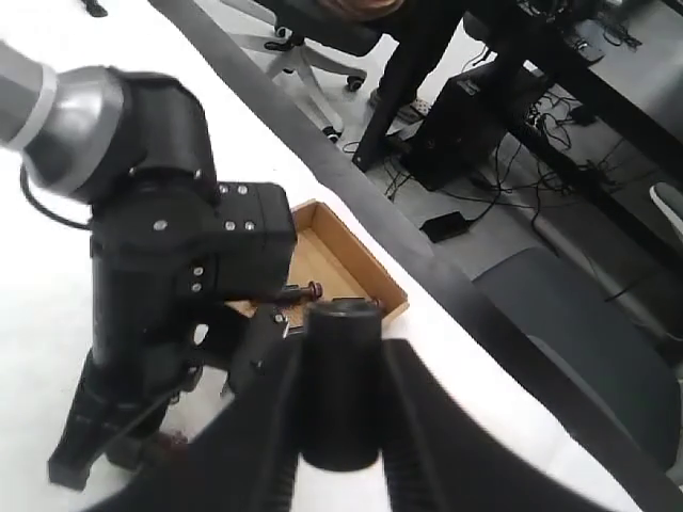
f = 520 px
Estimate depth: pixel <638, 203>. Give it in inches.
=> roughly 79.1 in
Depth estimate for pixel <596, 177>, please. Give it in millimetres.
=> roughly 2063 mm
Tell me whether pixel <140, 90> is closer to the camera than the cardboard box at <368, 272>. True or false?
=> true
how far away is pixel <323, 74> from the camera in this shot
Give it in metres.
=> roughly 2.006 m
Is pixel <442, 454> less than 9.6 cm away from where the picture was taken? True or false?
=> true
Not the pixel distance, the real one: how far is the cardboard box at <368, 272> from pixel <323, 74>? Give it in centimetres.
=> roughly 159.5 cm
